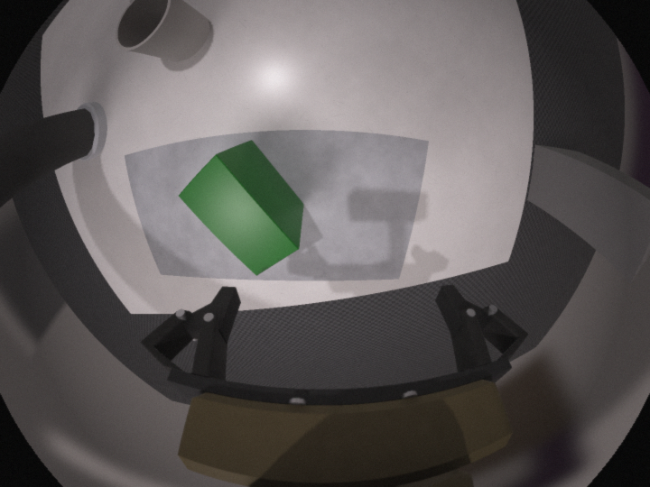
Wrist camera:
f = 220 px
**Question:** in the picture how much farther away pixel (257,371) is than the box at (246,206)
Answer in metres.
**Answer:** 2.15

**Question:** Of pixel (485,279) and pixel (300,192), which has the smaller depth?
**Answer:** pixel (300,192)

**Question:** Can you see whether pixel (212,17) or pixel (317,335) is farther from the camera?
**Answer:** pixel (317,335)

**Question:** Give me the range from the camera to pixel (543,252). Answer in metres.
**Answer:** 1.57

